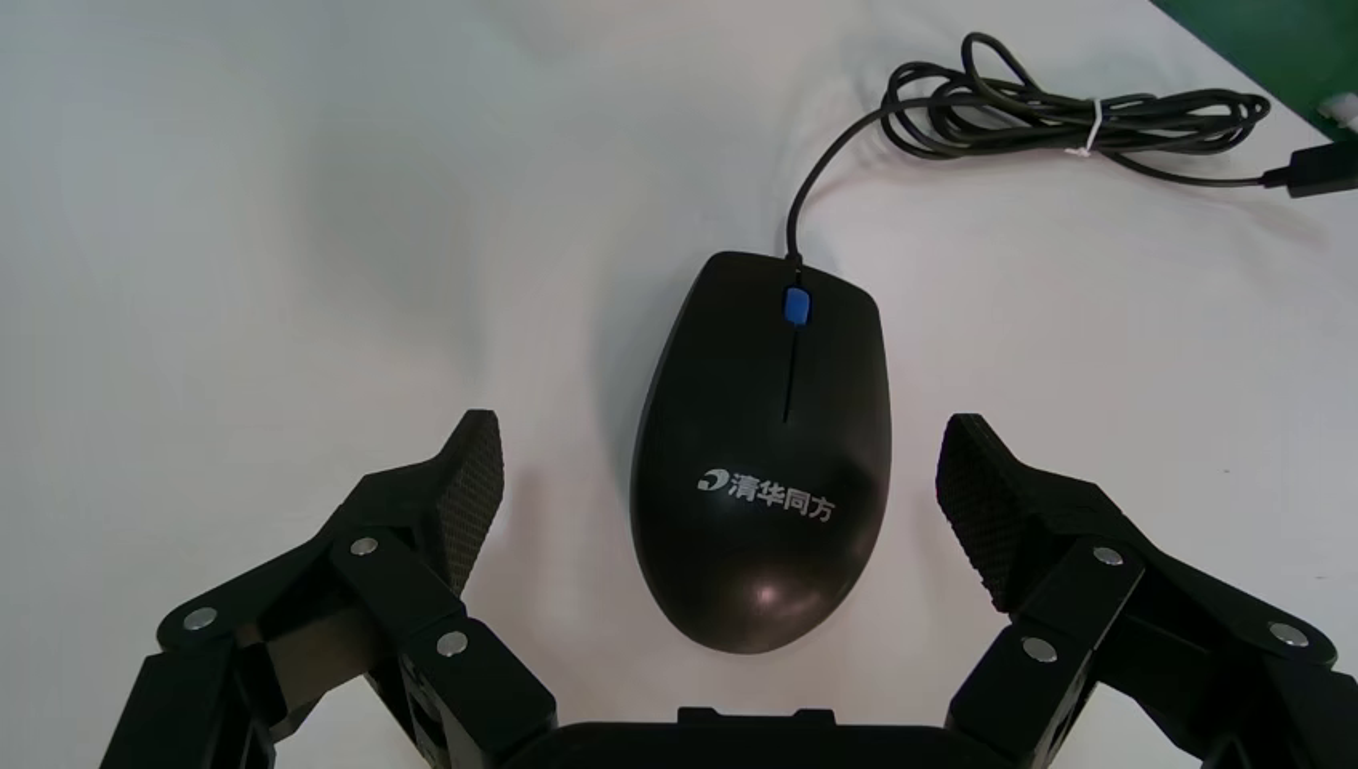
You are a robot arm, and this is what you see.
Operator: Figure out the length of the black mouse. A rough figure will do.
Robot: 4 inches.
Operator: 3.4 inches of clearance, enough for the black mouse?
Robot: Yes.
